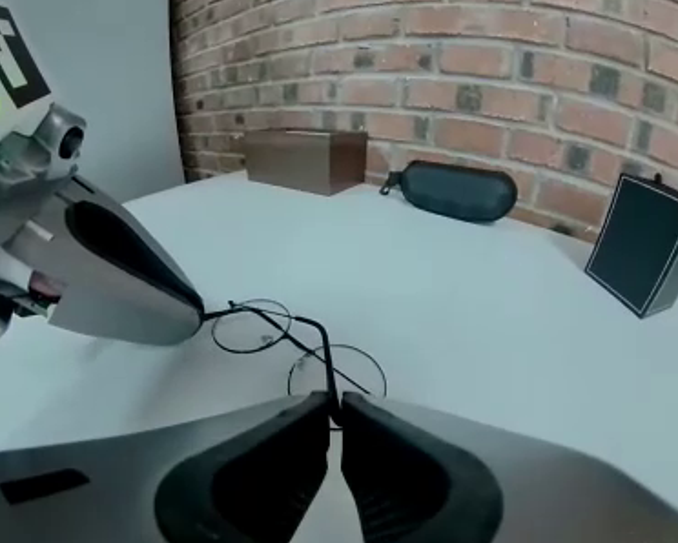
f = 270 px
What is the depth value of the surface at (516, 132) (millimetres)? Around 337 millimetres.
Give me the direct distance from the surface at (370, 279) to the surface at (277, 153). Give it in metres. Around 0.316 metres.
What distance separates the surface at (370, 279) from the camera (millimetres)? Around 243 millimetres.
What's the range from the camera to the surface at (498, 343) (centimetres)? Around 17.9 centimetres.
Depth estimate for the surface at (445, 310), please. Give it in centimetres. Around 20.9 centimetres.
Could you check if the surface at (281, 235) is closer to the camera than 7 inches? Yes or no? No.
